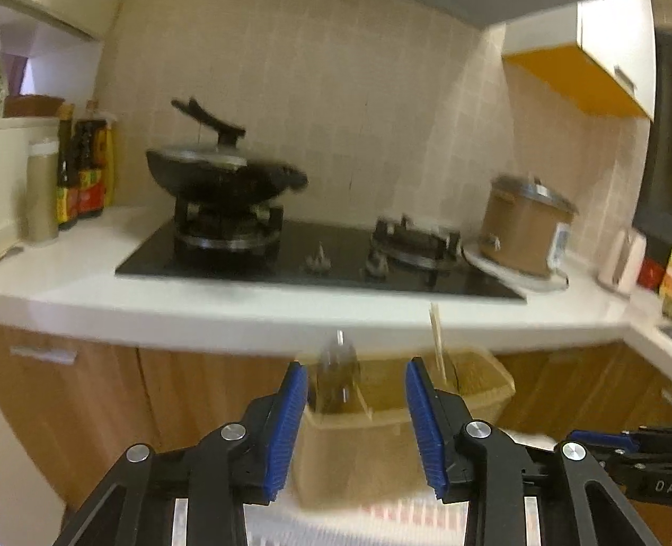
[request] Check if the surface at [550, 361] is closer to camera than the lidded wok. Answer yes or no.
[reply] no
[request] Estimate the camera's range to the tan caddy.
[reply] 228 millimeters
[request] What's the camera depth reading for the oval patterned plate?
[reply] no oval patterned plate visible
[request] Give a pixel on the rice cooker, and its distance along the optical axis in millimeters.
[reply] [527, 227], 738 millimeters
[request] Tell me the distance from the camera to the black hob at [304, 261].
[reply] 556 millimeters
